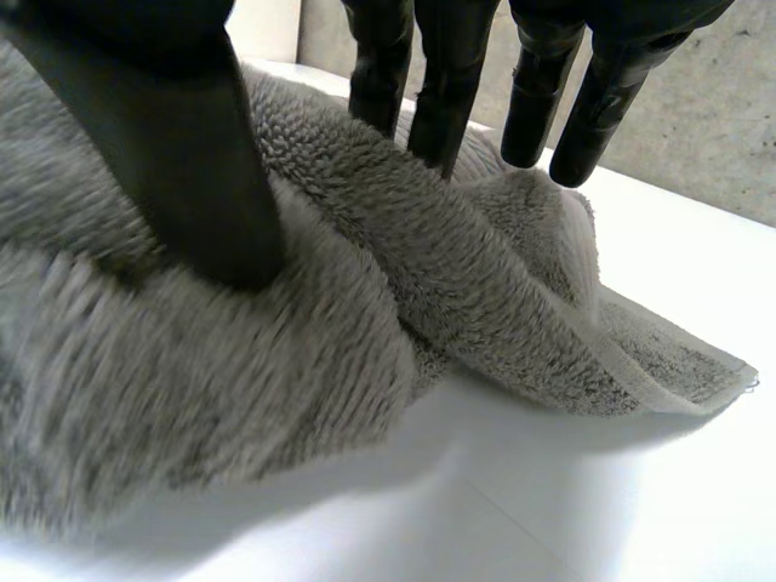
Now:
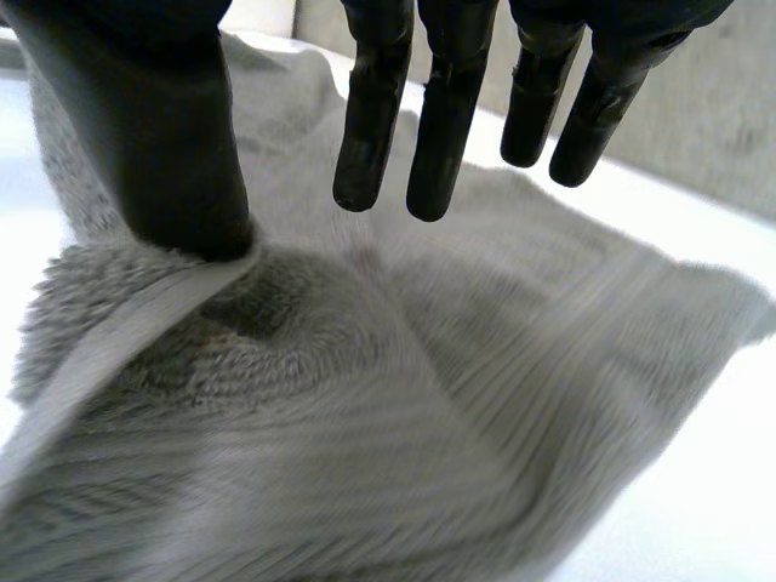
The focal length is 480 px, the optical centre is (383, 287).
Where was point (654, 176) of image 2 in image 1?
[671, 190]
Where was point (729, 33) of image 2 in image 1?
[747, 34]
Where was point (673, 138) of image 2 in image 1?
[691, 149]
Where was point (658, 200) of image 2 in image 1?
[676, 216]
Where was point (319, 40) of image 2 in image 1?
[323, 63]
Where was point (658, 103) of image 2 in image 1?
[673, 113]
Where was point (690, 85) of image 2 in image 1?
[707, 92]
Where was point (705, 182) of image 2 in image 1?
[728, 195]
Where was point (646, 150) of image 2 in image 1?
[662, 163]
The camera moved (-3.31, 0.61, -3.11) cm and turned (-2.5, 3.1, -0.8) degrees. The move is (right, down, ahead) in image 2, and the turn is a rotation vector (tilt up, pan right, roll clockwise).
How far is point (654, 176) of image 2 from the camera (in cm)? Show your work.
Same point in image 1: (671, 190)
Lens distortion: small
Without the rotation = (671, 190) rotated by (2.5, -3.1, 0.8) degrees = (641, 175)
Shift in x = 641 - 654 = -13 px
Pixels from centre = 641 - 383 = 258 px
Depth = (focal length × move right - pixels from centre × move ahead) / shift = (480 × (-3.31) - 258 × (-3.11)) / (-13) = (-1588.8 - (-802.38)) / (-13) = -786.42 / (-13) = 60.5 cm
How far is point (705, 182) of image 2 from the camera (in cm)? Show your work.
Same point in image 1: (728, 195)
Lens distortion: small
Without the rotation = (728, 195) rotated by (2.5, -3.1, 0.8) degrees = (694, 181)
Shift in x = 694 - 705 = -11 px
Pixels from centre = 694 - 383 = 311 px
Depth = (focal length × move right - pixels from centre × move ahead) / shift = (480 × (-3.31) - 311 × (-3.11)) / (-11) = (-1588.8 - (-967.21)) / (-11) = -621.59 / (-11) = 56.5 cm
